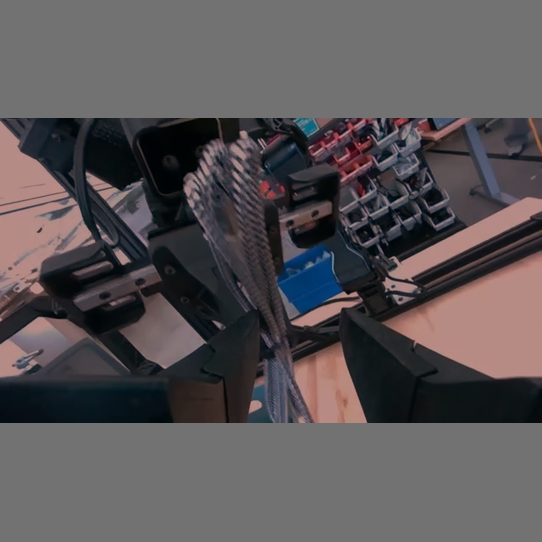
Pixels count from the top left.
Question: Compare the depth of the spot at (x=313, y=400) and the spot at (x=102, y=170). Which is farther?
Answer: The spot at (x=313, y=400).

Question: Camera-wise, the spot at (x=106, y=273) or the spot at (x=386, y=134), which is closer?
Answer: The spot at (x=106, y=273).

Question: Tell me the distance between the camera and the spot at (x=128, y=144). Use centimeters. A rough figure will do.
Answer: About 19 cm.

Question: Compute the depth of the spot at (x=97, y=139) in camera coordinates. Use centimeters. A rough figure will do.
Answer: About 18 cm.

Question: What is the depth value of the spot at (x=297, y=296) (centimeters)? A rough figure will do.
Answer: About 228 cm.

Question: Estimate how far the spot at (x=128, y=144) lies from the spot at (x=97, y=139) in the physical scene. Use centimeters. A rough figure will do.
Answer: About 2 cm.

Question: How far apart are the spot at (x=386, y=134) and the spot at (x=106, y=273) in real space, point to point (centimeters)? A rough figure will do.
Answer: About 201 cm.

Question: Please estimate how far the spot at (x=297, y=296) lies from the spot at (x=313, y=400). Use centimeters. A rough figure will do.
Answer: About 178 cm.

